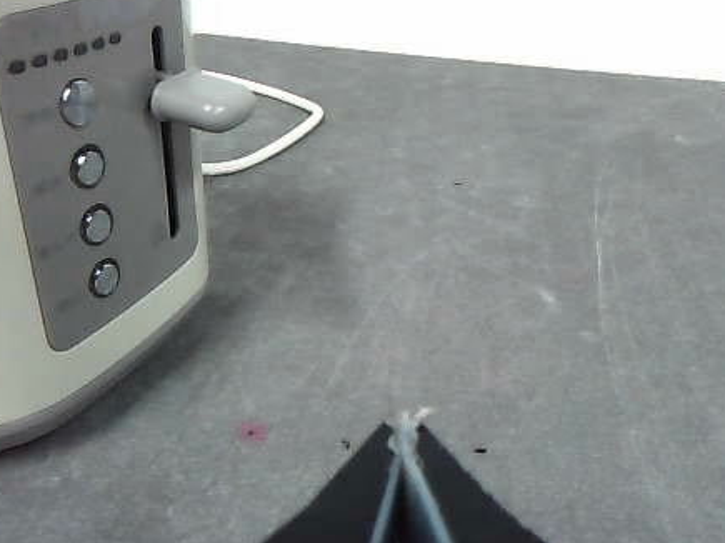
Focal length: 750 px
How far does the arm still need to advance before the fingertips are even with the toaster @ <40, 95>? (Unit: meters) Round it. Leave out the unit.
0.10

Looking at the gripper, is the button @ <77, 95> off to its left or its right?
left

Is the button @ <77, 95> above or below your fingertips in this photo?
Above

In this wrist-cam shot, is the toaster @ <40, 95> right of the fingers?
No

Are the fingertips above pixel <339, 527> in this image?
Yes

